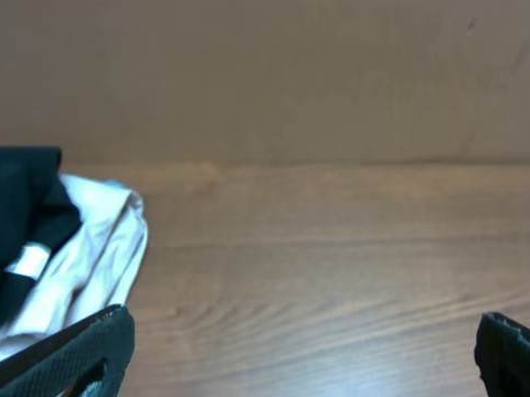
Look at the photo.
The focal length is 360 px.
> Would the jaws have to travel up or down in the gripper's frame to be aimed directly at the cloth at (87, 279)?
down
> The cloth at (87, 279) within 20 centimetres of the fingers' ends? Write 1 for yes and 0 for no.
0
